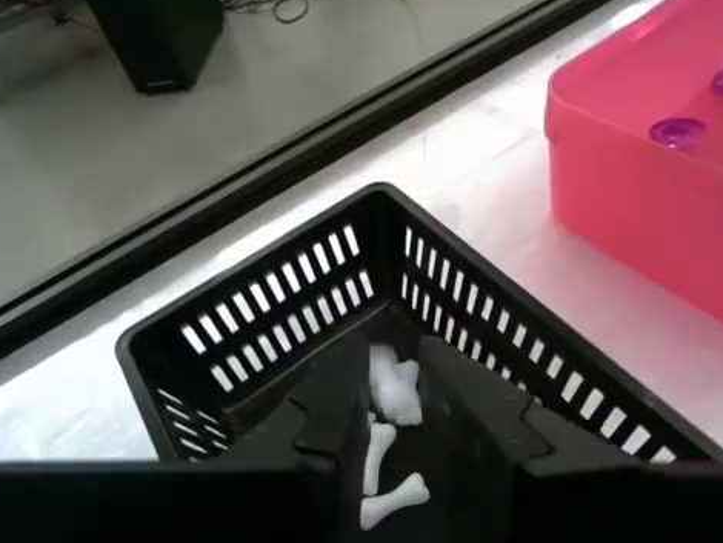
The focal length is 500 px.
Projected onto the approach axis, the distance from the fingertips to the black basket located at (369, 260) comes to 9.4 cm.
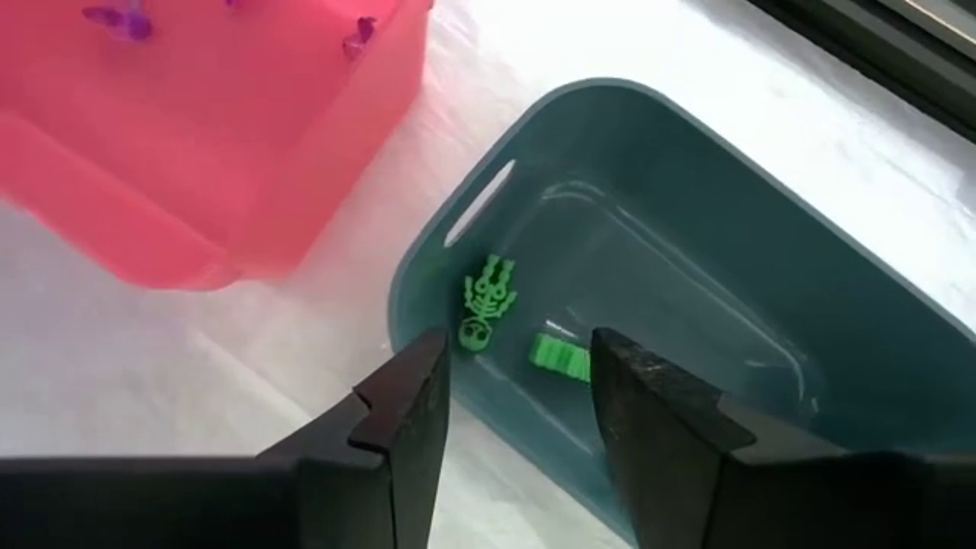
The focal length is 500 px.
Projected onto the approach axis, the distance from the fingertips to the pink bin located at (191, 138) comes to 10.2 cm.
